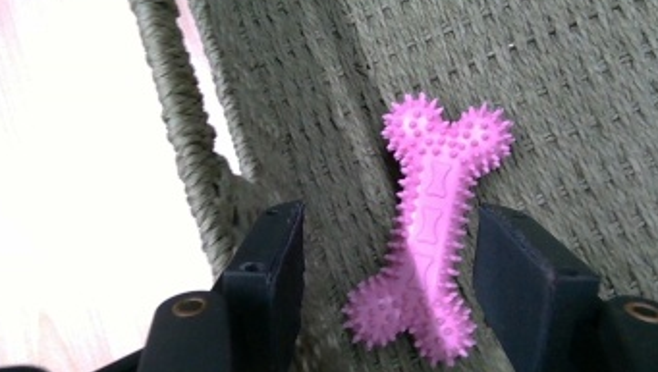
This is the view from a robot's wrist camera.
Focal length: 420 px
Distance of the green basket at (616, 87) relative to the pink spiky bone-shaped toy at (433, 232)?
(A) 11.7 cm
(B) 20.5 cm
(A)
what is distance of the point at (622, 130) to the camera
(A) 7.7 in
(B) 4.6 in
(A)
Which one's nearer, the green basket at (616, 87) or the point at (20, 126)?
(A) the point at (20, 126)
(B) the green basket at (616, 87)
(B)
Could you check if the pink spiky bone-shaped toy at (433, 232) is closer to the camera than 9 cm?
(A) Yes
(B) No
(B)
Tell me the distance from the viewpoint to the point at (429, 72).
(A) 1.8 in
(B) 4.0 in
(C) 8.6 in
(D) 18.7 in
(C)
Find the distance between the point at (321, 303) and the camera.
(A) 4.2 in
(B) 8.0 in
(B)
